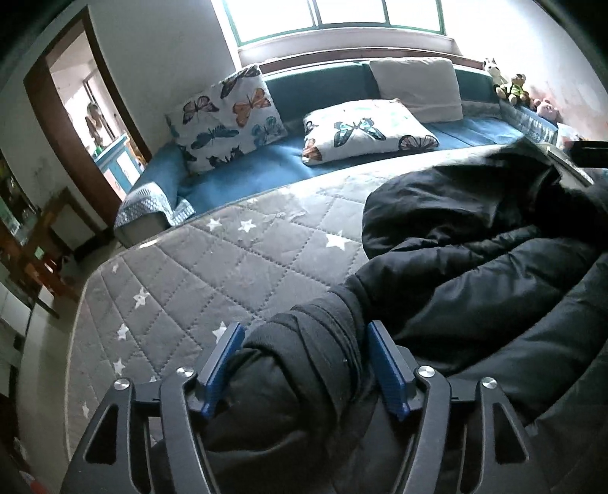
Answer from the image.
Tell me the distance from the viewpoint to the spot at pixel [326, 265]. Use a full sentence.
Looking through the camera, the spot at pixel [326, 265] is about 20.1cm away.
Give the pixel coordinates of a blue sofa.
[266, 163]
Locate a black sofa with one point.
I'd need a view that shows the black sofa, and this one doesn't.
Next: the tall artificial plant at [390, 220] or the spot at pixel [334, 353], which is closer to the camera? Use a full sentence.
I'd need a view that shows the tall artificial plant, and this one doesn't.
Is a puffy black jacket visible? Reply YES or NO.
YES
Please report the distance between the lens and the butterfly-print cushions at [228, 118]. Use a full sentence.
The butterfly-print cushions at [228, 118] appears at a camera distance of 102.4cm.
